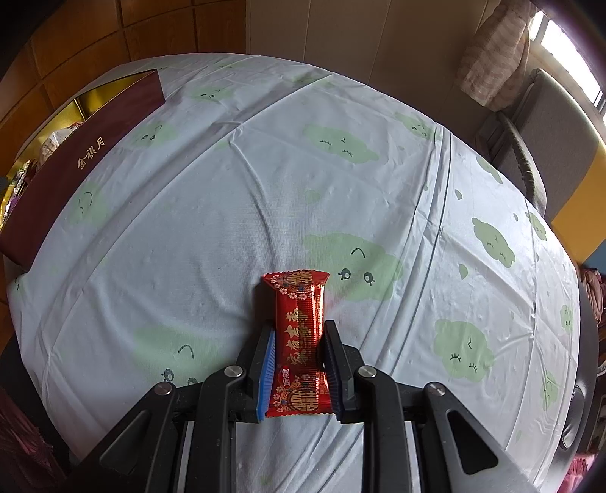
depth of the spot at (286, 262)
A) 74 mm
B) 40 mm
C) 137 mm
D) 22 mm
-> C
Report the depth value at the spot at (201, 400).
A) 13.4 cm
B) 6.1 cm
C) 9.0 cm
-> B
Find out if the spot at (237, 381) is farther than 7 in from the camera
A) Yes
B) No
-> B
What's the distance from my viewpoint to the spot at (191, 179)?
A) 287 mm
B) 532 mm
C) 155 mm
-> C
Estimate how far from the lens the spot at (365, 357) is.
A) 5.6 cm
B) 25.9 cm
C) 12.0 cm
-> C
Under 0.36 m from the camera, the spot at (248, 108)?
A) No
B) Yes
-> B
